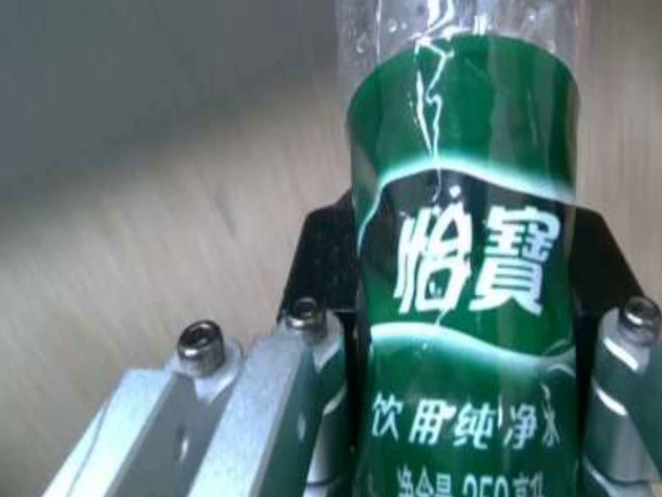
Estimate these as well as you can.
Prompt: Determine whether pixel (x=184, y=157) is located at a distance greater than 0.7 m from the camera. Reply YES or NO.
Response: NO

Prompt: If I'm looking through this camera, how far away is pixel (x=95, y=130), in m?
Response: ~0.396 m

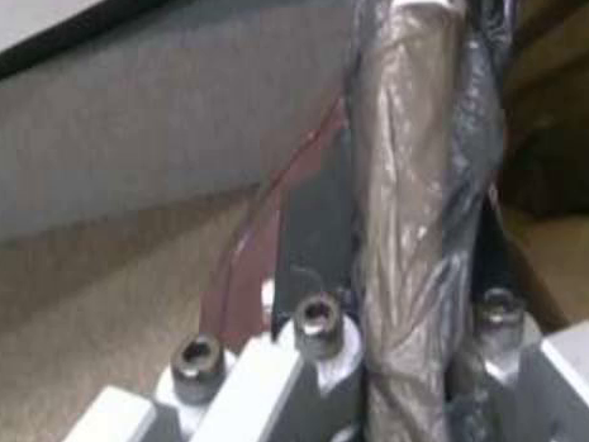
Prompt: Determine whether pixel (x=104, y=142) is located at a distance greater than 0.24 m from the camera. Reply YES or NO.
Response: YES

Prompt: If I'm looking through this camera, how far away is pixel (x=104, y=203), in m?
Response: ~0.549 m

